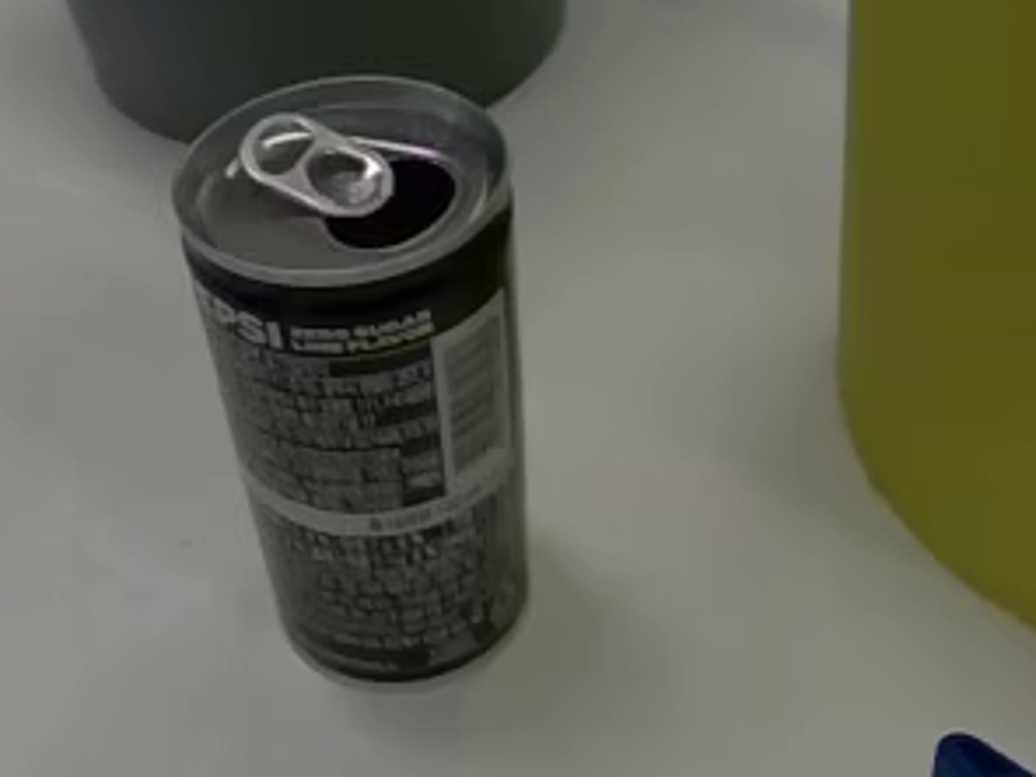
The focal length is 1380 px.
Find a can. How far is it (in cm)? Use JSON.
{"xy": [351, 288], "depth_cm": 19.7}
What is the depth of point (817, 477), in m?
0.295
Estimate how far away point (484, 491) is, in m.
0.235
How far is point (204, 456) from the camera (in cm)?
31.4
